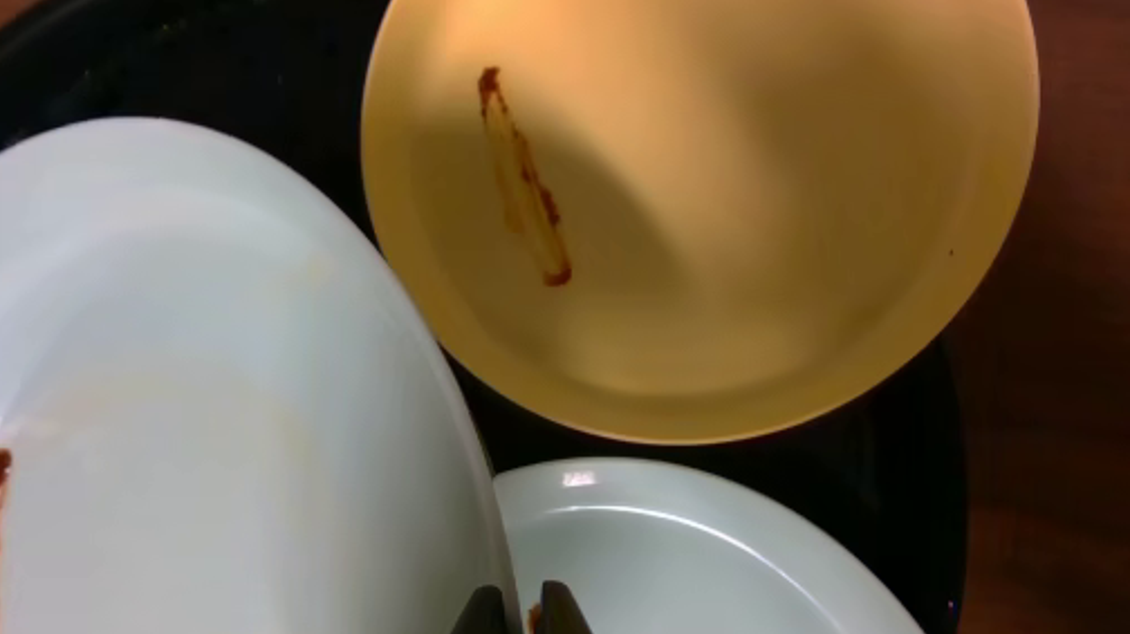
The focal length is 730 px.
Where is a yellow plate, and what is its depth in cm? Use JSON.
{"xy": [698, 184], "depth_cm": 22.9}
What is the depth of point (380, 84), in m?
0.227
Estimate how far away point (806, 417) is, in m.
0.204
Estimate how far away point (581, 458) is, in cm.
21.2
